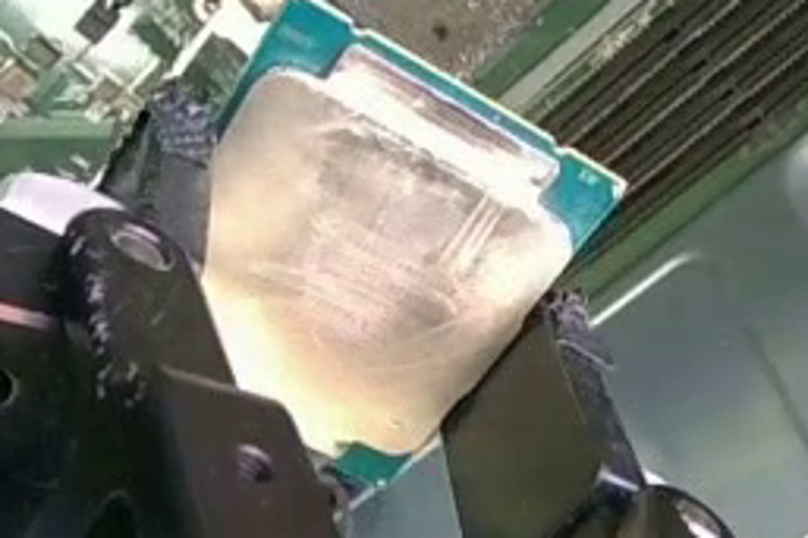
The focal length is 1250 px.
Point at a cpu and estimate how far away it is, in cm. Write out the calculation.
Position in the image: (381, 240)
Opposite edges: (212, 164), (505, 342)
Size in the image = √((505 − 212)² + (342 − 164)²) = 343 px
True size ≈ 4.1 cm
Distance = focal length × true size / size in the image = 1250 × 4.1 / 343 = 14.9 cm
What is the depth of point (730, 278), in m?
0.280
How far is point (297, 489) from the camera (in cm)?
8.6
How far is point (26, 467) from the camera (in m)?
0.108
